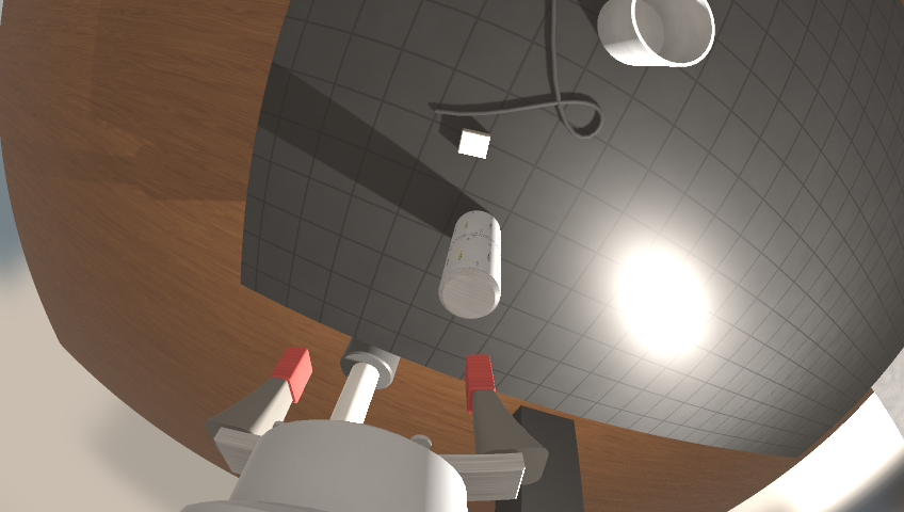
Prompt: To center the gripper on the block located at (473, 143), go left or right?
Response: Right.

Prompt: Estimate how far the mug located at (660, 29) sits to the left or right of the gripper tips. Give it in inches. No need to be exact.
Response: 10 in right.

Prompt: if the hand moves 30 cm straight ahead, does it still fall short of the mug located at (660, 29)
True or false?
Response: False.

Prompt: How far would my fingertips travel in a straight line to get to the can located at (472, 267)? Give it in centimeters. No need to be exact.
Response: 17 cm.

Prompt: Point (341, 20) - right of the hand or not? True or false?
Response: False.

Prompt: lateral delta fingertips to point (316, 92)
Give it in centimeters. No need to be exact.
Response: 12 cm left.

